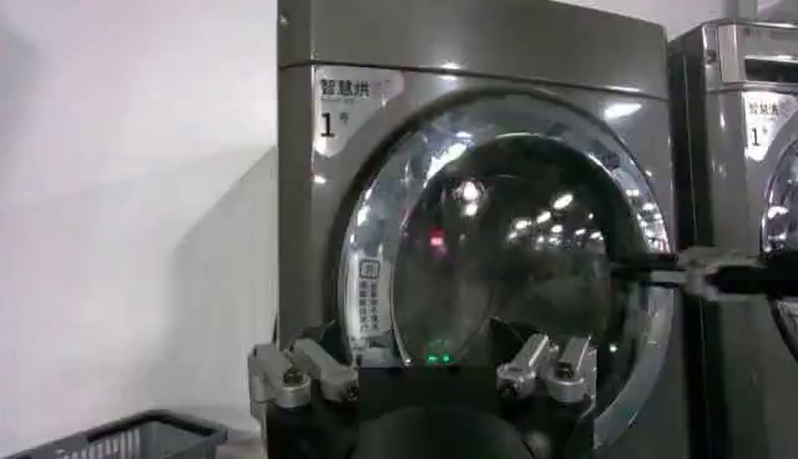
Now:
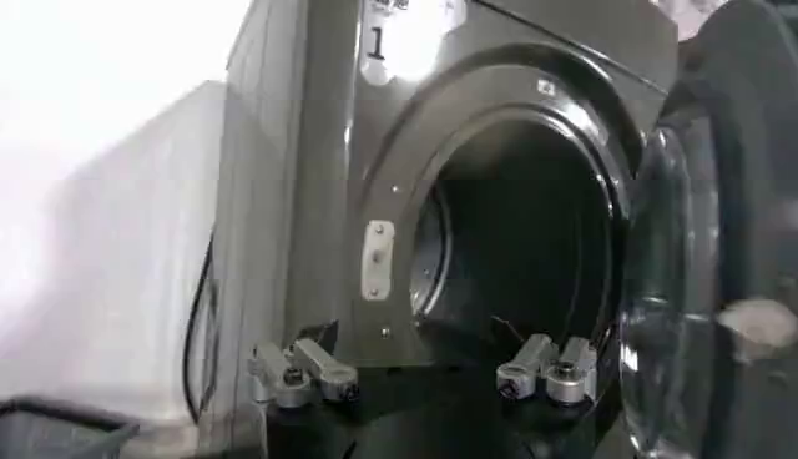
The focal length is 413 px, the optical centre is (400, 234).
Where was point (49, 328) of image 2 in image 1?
[172, 358]
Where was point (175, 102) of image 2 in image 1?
[246, 171]
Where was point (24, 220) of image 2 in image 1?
[150, 277]
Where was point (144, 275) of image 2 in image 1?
[235, 312]
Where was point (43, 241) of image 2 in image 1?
[163, 292]
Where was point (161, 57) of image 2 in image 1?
[233, 138]
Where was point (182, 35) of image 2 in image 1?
[247, 117]
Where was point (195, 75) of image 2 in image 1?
[259, 146]
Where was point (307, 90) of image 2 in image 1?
[281, 169]
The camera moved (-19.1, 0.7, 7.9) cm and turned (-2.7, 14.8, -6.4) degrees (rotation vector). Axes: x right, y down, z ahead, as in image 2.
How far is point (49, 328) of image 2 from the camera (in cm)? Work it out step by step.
Same point in image 1: (172, 358)
Lens distortion: small
Without the rotation = (172, 358) rotated by (2.7, -14.8, 6.4) degrees = (-5, 323)
Disparity in x = -5 - 49 = -54 px
Pixels from centre = -5 - 400 = -405 px
Depth = (focal length · move right - pixels from centre · move ahead) / disparity = (413 · (-19.1) - (-405) · 7.9) / (-54) = (-7888.3 - (-3199.5)) / (-54) = -4688.8 / (-54) = 86.8 cm
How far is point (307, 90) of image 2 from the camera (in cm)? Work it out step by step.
Same point in image 1: (281, 169)
Lens distortion: small
Without the rotation = (281, 169) rotated by (2.7, -14.8, 6.4) degrees = (162, 119)
Disparity in x = 162 - 307 = -145 px
Pixels from centre = 162 - 400 = -238 px
Depth = (focal length · move right - pixels from centre · move ahead) / disparity = (413 · (-19.1) - (-238) · 7.9) / (-145) = (-7888.3 - (-1880.2)) / (-145) = -6008.1 / (-145) = 41.4 cm
